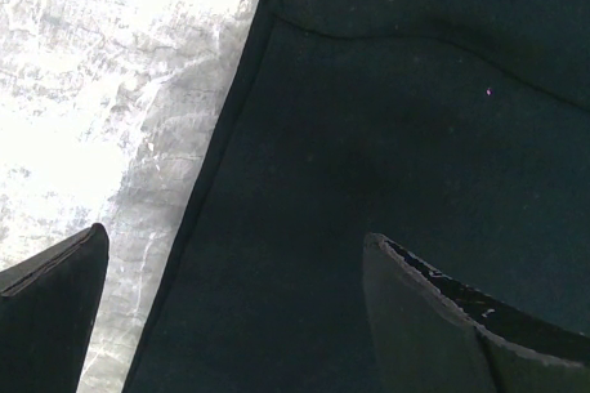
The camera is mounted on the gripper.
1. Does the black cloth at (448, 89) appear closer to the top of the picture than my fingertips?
yes
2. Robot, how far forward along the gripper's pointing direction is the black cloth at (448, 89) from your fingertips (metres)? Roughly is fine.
0.08
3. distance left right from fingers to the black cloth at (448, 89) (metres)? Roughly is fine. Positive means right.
0.09
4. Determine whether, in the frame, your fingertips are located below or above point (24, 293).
above
